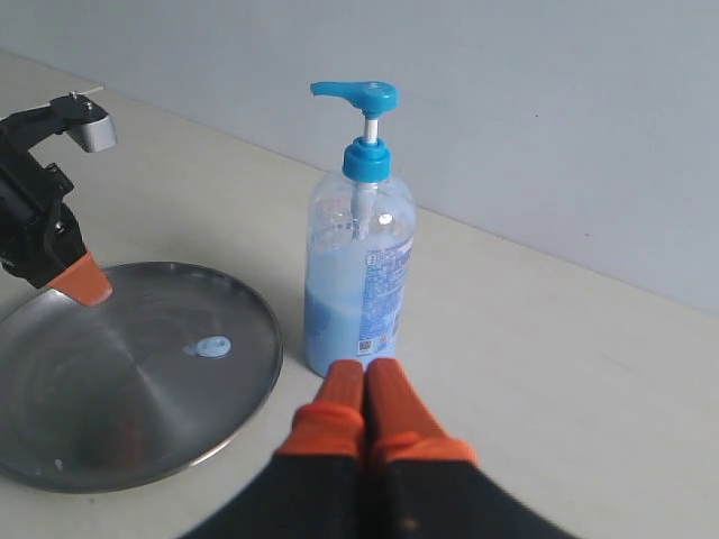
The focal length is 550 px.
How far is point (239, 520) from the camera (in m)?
0.064
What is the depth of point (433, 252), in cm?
67.1
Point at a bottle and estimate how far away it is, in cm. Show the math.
Position in the image: (363, 212)
Endpoints: (307, 227), (413, 230)
Size in the image = √((413 - 307)² + (230 - 227)²) = 106 px
Real size ≈ 8.3 cm
Distance = focal length × real size / size in the image = 550 × 8.3 / 106 = 43.1 cm
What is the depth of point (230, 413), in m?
0.463
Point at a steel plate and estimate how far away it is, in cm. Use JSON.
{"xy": [110, 404], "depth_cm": 46.4}
